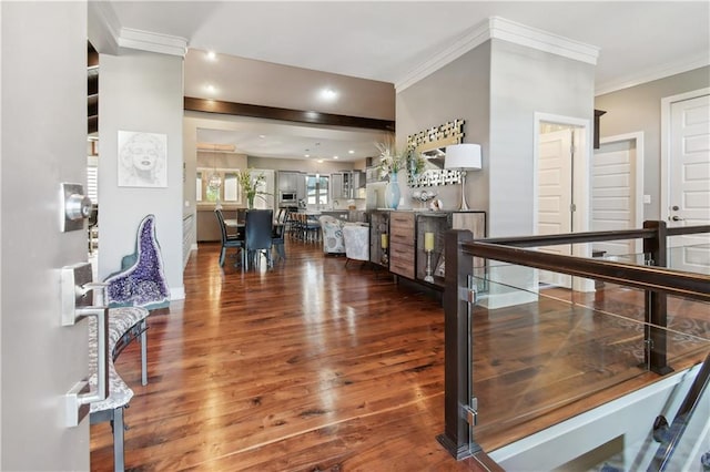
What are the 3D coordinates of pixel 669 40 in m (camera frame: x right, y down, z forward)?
(3.47, -2.16, 4.07)

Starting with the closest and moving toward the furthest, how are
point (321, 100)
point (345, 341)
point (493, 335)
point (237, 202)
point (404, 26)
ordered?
1. point (493, 335)
2. point (345, 341)
3. point (404, 26)
4. point (321, 100)
5. point (237, 202)

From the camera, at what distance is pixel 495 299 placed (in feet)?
6.35

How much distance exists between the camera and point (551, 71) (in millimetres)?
4090

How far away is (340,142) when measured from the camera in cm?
1038

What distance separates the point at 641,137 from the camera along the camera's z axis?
5066 millimetres

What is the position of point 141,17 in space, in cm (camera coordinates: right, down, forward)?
(-206, -212, 356)

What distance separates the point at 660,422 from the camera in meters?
2.28

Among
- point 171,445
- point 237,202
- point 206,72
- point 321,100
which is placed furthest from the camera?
point 237,202

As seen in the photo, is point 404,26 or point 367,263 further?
point 367,263

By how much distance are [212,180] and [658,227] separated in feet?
36.5

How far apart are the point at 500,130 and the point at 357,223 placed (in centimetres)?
317

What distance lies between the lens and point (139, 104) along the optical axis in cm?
391

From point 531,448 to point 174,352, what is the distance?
2338 millimetres

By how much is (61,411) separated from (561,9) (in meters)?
4.39

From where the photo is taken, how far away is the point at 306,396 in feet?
6.77

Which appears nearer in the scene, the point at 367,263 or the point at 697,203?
the point at 697,203

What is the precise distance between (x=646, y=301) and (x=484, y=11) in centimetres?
284

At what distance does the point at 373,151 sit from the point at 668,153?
7968 millimetres

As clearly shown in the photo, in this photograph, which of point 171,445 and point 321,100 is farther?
point 321,100

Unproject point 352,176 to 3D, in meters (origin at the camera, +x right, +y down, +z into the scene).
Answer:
(-0.11, -2.29, 14.25)

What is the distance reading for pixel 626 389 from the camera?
2.30 meters

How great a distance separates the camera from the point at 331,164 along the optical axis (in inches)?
568
